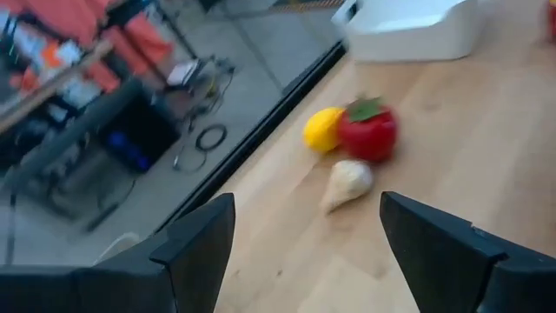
Does dragging the red tomato seen at (366, 136) leftward take it away from the middle of the image?
No.
When the gripper slides sideways to push the red tomato seen at (366, 136), which side of the gripper trails, right or left, from the camera's view?
Left.
